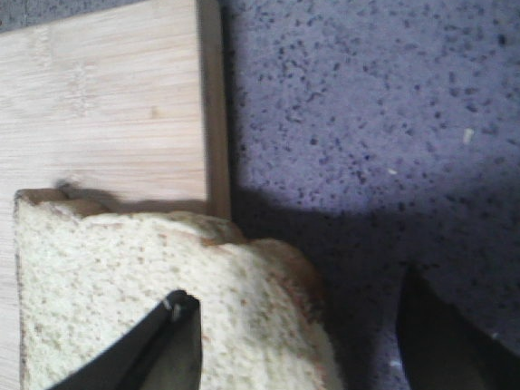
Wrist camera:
If horizontal pixel positions are counted from the image's left edge, is the bread at 95,267's value larger or smaller than the gripper's? Return JSON.
=> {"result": "smaller"}
For someone standing behind the camera and looking the same way, is the cutting board at 113,107 to their right or left? Return JSON.
=> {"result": "left"}
